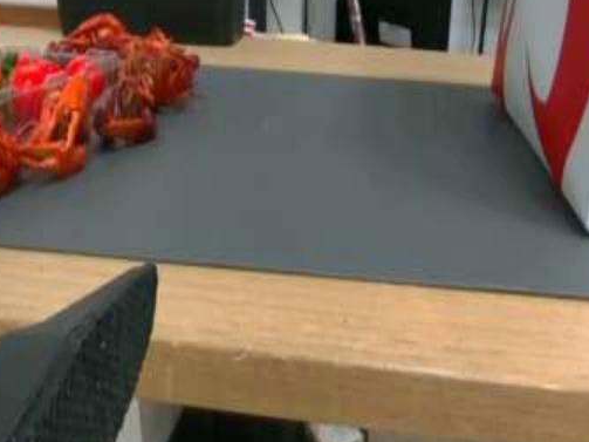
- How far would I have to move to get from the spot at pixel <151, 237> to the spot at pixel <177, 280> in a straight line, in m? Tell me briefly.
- Roughly 0.041 m.
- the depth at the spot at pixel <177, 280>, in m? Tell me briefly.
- I'd estimate 0.251 m.
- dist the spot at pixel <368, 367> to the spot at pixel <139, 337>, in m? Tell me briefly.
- I'd say 0.105 m.
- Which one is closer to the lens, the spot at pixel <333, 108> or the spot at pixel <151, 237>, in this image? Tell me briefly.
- Closer: the spot at pixel <151, 237>
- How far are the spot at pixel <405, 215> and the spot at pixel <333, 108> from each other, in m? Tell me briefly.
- 0.208 m or so.
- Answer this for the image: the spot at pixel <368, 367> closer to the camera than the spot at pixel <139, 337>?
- No.
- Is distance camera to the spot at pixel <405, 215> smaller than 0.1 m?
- No.
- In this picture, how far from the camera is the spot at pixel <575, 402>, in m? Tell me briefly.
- It's 0.187 m away.
